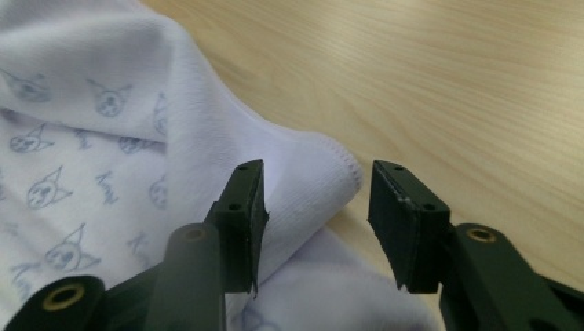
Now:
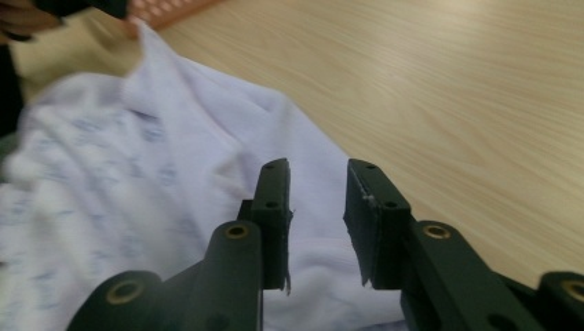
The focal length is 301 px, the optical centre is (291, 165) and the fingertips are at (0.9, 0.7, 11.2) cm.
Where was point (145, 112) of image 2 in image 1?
[14, 109]
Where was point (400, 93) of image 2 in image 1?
[319, 79]
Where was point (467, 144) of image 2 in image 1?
[386, 135]
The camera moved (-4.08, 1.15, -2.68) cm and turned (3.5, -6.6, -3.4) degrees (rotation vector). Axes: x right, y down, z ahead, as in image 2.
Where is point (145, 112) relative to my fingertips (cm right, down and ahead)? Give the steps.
In image 1: (14, 109)
Lens distortion: small
With the camera's turn undone = (14, 109) rotated by (-3.5, 6.6, 3.4) degrees = (77, 118)
Disparity in x = 77 - 145 = -68 px
Pixels from centre = 77 - 291 = -214 px
Depth = (focal length * move right - pixels from centre * move ahead) / disparity = (301 * (-4.08) - (-214) * (-2.68)) / (-68) = (-1228.08 - 573.52) / (-68) = -1801.6 / (-68) = 26.5 cm
Right of the camera ~ -13.0 cm
Down from the camera ~ -4.7 cm
Offset = (right, down, depth) - fingertips = (-13.0, -4.7, 26.5) - (0.9, 0.7, 11.2) = (-13.9, -5.4, 15.3) cm
Is that point where the fingertips would close? no
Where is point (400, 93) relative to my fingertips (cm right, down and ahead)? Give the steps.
In image 1: (319, 79)
Lens distortion: small
With the camera's turn undone = (319, 79) rotated by (-3.5, 6.6, 3.4) degrees = (358, 100)
Disparity in x = 358 - 400 = -42 px
Pixels from centre = 358 - 291 = 67 px
Depth = (focal length * move right - pixels from centre * move ahead) / disparity = (301 * (-4.08) - 67 * (-2.68)) / (-42) = (-1228.08 - (-179.56)) / (-42) = -1048.52 / (-42) = 25.0 cm
Right of the camera = (x - centre x) * depth / focal length = (400 - 291) * 25.0 / 301 = 9.1 cm
Down from the camera = (y - centre y) * depth / focal length = (93 - 165) * 25.0 / 301 = -6.0 cm
Offset = (right, down, depth) - fingertips = (9.1, -6.0, 25.0) - (0.9, 0.7, 11.2) = (8.2, -6.7, 13.8) cm
Is that point where the fingertips would close? no
